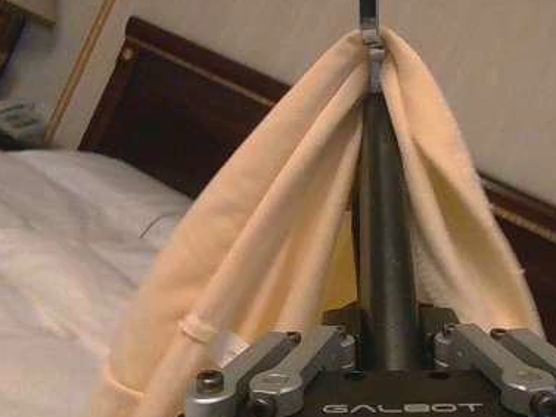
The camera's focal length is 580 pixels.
[INFO] point (211, 80) depth value (m): 2.18
[INFO] sensor-to-point (320, 27) distance (m): 2.08
[INFO] point (83, 71) depth (m): 2.49
[INFO] depth reading for point (106, 53) (m): 2.45
[INFO] camera range to point (73, 235) (m): 1.31
